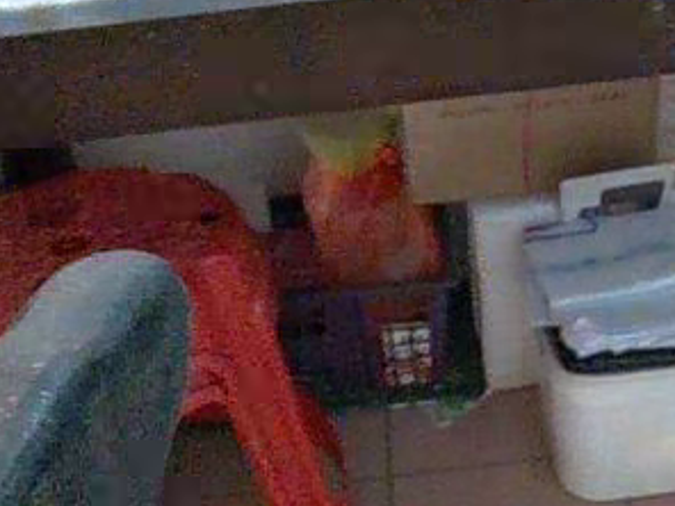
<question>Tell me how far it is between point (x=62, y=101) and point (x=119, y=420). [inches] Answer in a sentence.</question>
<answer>The distance of point (x=62, y=101) from point (x=119, y=420) is about 19.7 inches.</answer>
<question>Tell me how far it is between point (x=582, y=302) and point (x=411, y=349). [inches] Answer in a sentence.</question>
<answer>The distance of point (x=582, y=302) from point (x=411, y=349) is about 12.8 inches.</answer>
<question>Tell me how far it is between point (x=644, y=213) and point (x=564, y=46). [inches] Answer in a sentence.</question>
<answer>The distance of point (x=644, y=213) from point (x=564, y=46) is about 22.4 inches.</answer>
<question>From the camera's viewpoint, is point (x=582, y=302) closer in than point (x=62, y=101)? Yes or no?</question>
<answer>no</answer>
